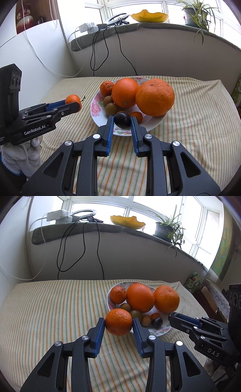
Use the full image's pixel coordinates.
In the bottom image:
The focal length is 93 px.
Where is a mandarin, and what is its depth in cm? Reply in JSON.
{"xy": [118, 322], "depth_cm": 10.7}
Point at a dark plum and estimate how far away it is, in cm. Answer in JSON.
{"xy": [156, 322], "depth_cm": 17.8}
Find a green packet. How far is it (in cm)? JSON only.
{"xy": [193, 283], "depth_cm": 63.4}
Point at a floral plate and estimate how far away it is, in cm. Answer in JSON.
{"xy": [163, 329], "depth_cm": 17.4}
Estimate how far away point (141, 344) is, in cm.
7.3
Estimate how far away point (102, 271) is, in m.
0.46
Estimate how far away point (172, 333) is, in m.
0.20
